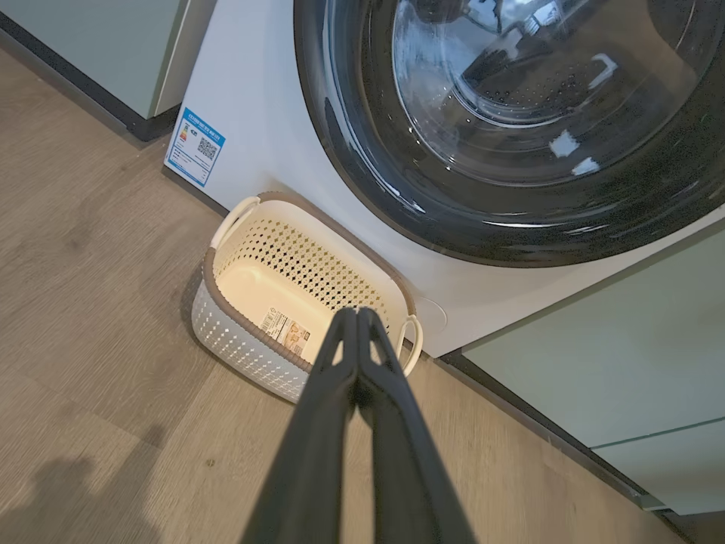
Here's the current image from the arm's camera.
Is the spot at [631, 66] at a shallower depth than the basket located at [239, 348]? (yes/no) yes
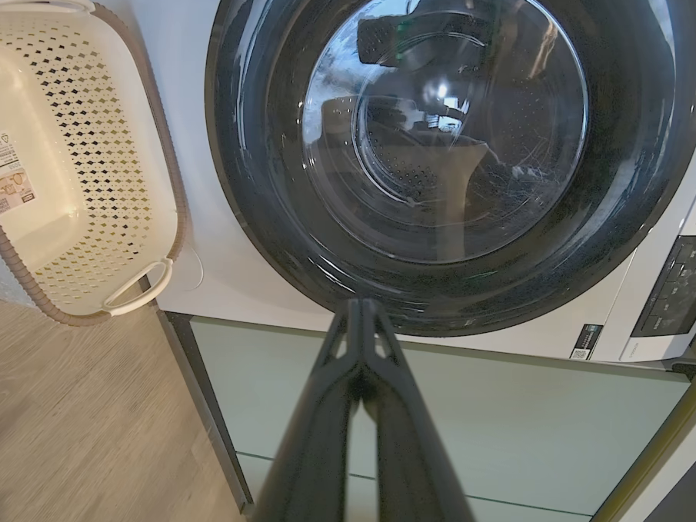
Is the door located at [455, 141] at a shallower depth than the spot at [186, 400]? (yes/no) yes
